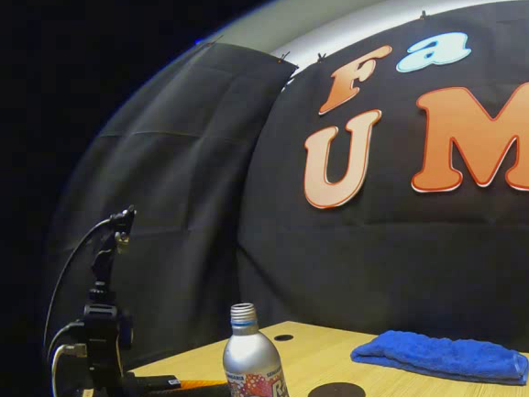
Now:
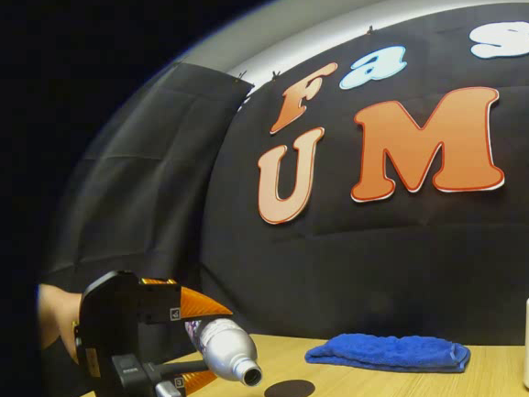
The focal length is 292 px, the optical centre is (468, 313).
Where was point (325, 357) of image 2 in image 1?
[373, 357]
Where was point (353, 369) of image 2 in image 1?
[405, 373]
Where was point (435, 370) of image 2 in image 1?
[495, 381]
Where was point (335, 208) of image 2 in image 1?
[391, 196]
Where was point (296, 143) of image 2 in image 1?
[349, 125]
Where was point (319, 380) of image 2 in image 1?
[369, 385]
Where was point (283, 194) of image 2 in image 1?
[333, 178]
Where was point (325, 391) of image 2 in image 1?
out of view
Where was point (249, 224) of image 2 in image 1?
[294, 207]
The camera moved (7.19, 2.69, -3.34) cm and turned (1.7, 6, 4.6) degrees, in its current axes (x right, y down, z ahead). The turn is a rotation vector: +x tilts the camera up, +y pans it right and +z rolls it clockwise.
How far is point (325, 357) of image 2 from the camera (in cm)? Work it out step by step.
In image 1: (373, 357)
Lens distortion: too large to triangulate
Estimated depth ≈ 60.6 cm
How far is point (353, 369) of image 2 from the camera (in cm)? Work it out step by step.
In image 1: (405, 373)
Lens distortion: too large to triangulate
Estimated depth ≈ 57.7 cm
